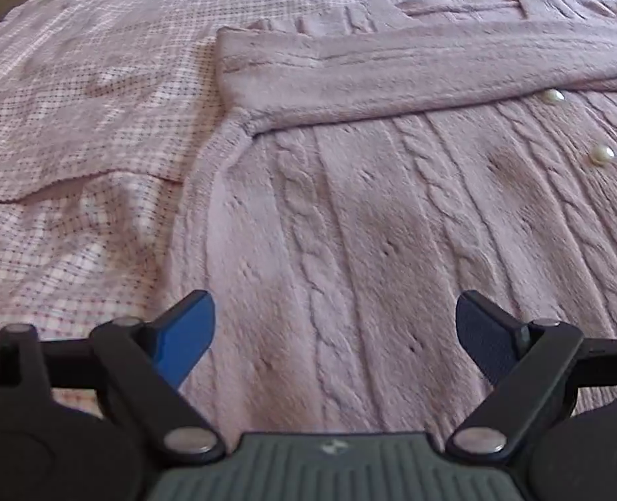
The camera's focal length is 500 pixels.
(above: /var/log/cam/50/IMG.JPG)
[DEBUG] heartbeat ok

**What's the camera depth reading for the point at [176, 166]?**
282 mm

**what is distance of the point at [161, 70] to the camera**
393 mm

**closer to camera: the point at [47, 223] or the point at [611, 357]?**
the point at [611, 357]

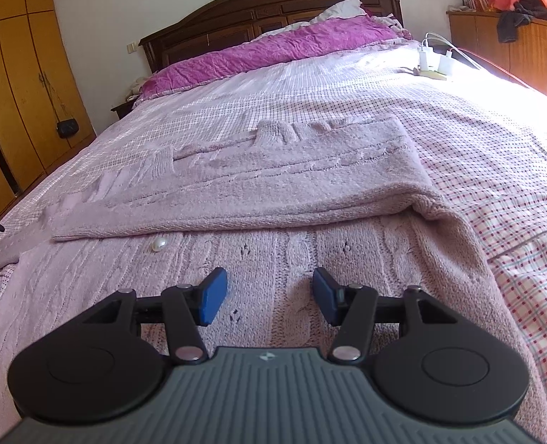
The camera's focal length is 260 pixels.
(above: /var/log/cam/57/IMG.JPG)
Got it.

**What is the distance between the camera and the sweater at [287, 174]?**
243 mm

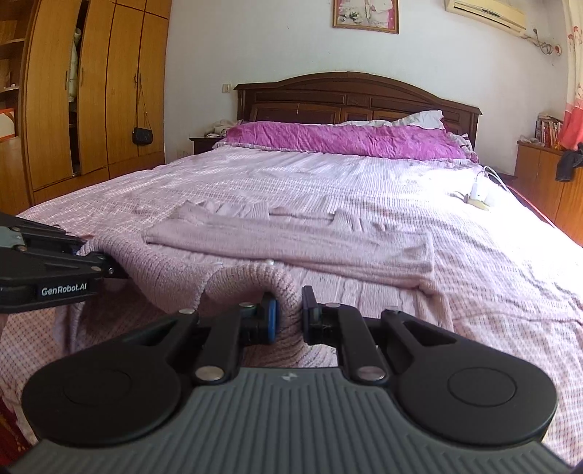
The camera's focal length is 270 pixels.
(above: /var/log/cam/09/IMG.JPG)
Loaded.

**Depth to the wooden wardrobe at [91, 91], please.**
1590 mm

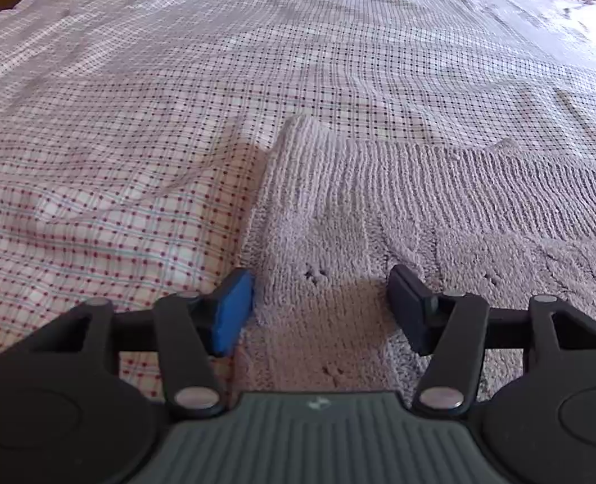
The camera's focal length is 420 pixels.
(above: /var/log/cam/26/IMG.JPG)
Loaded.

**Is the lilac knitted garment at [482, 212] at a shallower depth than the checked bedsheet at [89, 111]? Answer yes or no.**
yes

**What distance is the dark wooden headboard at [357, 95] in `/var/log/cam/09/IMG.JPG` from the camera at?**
2025 mm

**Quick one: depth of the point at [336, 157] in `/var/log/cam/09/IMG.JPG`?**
1454 mm

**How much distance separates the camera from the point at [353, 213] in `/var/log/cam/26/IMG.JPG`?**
188 mm

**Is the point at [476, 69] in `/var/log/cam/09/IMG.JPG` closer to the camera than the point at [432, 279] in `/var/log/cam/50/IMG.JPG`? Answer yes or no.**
no

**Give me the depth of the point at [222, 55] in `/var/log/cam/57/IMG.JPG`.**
1310 mm

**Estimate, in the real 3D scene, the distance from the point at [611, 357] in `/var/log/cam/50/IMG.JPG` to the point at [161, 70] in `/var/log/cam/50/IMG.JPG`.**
403 mm

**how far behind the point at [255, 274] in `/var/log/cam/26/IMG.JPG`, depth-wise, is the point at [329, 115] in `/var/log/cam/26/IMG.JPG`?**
116 mm

